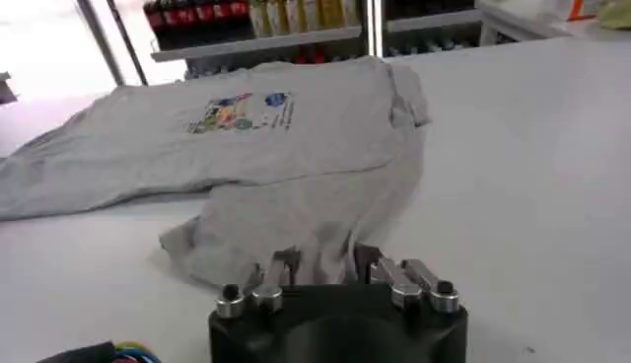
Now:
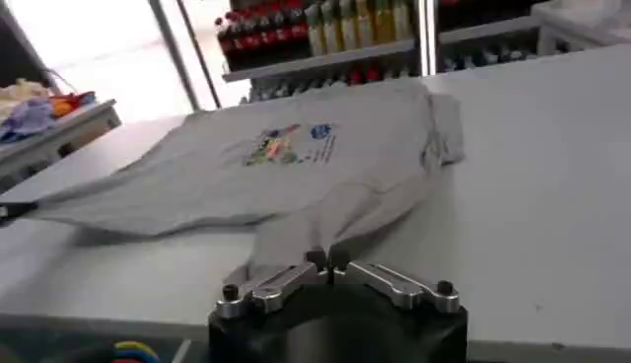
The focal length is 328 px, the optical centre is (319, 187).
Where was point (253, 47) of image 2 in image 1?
[187, 23]
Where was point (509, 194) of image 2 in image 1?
[476, 189]
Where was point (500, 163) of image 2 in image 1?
[462, 152]
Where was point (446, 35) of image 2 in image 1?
[392, 23]
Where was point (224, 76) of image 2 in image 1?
[153, 55]
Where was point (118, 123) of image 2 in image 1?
[13, 99]
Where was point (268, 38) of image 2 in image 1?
[204, 14]
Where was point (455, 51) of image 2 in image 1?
[400, 41]
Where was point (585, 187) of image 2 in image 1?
[558, 181]
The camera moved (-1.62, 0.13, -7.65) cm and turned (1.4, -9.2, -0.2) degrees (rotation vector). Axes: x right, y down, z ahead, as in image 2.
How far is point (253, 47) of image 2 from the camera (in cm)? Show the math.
Same point in image 1: (187, 23)
Lens distortion: small
Without the rotation = (187, 23) rotated by (-1.4, 9.2, 0.2) degrees = (247, 40)
Disparity in y = 40 - 47 = -7 px, too small to triangulate
Depth ~ 148.7 cm
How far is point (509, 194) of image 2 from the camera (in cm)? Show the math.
Same point in image 1: (476, 189)
Lens distortion: small
Without the rotation = (476, 189) rotated by (-1.4, 9.2, 0.2) degrees = (547, 198)
Disparity in x = 547 - 509 = 38 px
Pixels from centre = 547 - 319 = 228 px
Depth = (focal length * move right - pixels from centre * move ahead) / disparity = (328 * (-1.62) - 228 * (-7.65)) / 38 = (-531.36 - (-1744.2)) / 38 = 1212.84 / 38 = 31.9 cm
